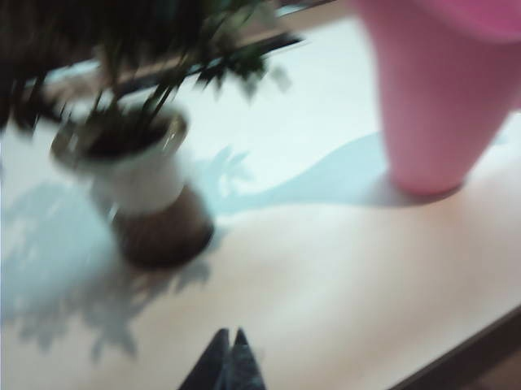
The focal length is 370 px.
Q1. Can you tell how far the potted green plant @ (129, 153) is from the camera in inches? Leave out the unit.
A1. 11.8

